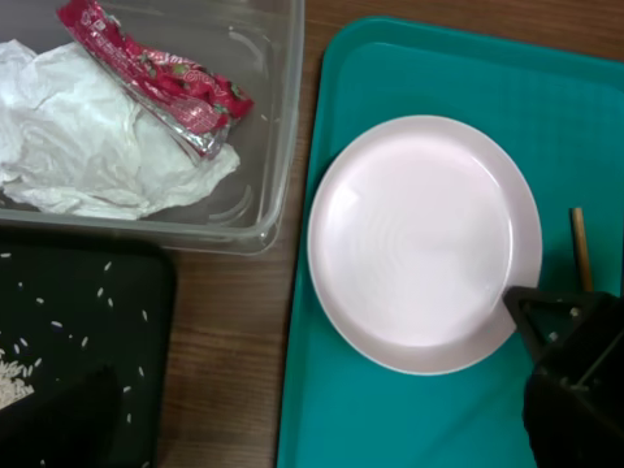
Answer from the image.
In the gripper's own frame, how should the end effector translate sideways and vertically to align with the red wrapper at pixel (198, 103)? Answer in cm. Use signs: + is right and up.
[-8.5, 2.7]

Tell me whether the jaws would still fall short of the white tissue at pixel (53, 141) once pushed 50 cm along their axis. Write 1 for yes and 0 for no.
0

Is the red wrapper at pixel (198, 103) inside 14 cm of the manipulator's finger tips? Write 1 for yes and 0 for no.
0

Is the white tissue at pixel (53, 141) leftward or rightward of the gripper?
left

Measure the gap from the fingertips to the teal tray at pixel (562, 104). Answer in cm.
37.4

